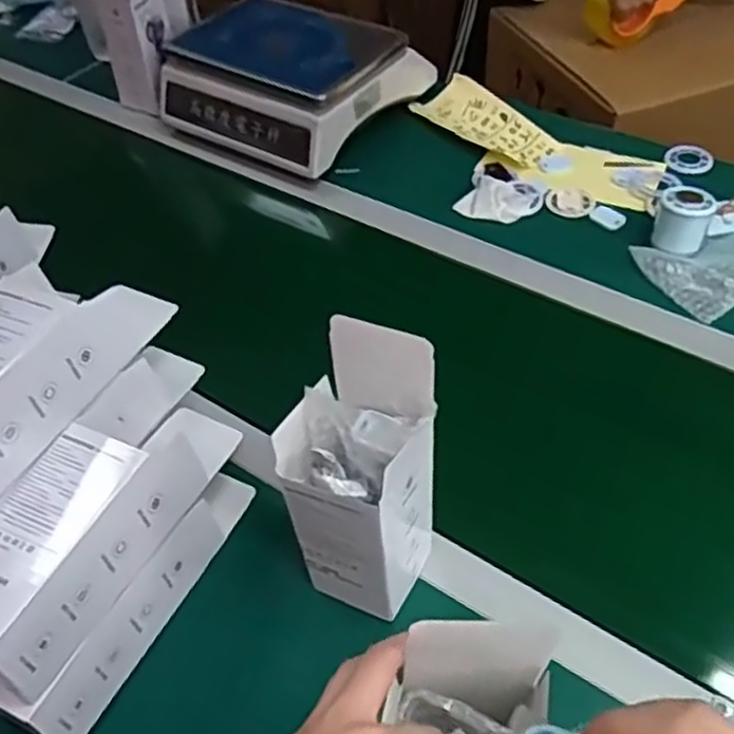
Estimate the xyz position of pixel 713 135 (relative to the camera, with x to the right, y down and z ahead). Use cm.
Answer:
(52.0, -34.7, 112.8)

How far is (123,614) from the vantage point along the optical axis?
21.35 inches

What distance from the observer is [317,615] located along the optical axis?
58.5 cm

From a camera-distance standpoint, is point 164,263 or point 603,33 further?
point 164,263

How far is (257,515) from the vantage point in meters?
0.64

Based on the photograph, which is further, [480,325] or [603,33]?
[603,33]

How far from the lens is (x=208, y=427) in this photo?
2.059 ft

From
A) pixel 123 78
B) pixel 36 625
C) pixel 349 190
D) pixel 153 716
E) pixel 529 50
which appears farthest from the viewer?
pixel 529 50

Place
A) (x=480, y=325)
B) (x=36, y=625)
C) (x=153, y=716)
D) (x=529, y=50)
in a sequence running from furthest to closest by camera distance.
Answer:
1. (x=529, y=50)
2. (x=480, y=325)
3. (x=153, y=716)
4. (x=36, y=625)

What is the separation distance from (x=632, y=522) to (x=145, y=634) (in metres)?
0.49

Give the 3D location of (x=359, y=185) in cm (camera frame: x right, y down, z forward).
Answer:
(-0.9, -22.9, 94.6)

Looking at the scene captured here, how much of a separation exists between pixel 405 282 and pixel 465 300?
0.385 feet

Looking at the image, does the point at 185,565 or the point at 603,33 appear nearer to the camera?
the point at 185,565

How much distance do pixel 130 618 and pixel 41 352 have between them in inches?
8.02

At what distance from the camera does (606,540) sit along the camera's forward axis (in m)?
0.79

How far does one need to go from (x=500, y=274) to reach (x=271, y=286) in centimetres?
40.5

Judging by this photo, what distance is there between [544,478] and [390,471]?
40.9 centimetres

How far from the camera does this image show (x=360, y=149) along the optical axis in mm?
970

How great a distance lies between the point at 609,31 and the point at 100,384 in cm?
97.6

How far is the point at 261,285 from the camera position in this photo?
3.840 feet

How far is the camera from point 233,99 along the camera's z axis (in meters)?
0.97

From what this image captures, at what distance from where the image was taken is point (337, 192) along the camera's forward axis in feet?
3.11

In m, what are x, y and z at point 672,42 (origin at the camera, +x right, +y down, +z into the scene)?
(0.469, -0.498, 1.157)
